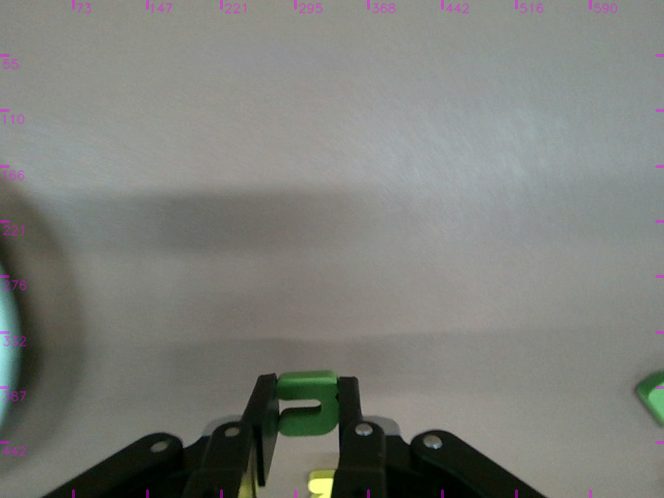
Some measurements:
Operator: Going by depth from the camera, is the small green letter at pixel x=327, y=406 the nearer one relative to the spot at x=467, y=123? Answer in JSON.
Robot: {"estimate": true}
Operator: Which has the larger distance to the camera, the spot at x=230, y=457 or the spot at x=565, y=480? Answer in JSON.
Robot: {"estimate": "spot at x=565, y=480"}
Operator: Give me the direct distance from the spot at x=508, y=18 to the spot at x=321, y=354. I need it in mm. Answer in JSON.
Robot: {"estimate_mm": 183}
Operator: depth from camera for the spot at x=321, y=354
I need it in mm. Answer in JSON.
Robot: {"estimate_mm": 207}
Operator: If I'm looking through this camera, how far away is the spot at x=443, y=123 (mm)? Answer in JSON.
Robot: {"estimate_mm": 189}
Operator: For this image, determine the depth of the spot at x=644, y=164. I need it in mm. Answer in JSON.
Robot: {"estimate_mm": 191}
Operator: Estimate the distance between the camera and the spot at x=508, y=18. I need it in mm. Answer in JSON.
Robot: {"estimate_mm": 182}
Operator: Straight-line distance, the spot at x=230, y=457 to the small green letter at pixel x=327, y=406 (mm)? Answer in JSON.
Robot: {"estimate_mm": 50}
